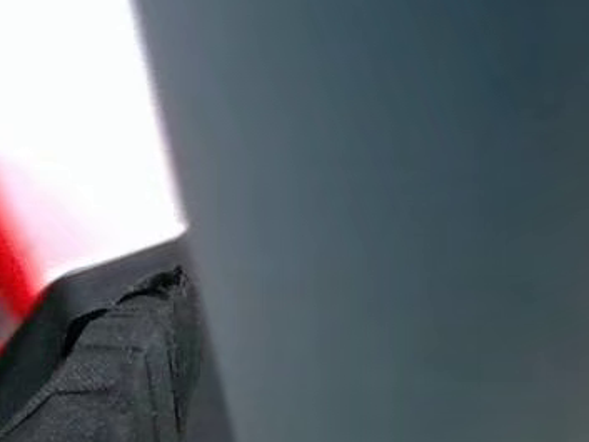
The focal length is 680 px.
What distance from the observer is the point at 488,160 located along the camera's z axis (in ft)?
0.132

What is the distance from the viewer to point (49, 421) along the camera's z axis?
0.219ft

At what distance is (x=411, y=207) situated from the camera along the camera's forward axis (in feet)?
0.143

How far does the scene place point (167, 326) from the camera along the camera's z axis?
84mm

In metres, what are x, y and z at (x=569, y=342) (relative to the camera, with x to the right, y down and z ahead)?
(0.019, 0.009, 0.046)

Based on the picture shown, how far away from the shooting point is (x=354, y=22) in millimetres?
40

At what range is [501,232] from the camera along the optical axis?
4.2 cm

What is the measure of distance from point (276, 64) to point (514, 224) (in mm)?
19

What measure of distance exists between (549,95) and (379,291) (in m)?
0.018

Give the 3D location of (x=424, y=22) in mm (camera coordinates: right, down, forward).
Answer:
(7, -11, 38)

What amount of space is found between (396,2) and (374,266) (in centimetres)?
1.8

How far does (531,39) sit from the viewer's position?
1.46 inches

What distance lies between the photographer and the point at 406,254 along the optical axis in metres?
0.046

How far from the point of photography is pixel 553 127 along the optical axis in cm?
3.9

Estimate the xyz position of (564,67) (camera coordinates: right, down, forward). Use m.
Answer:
(0.015, -0.009, 0.037)
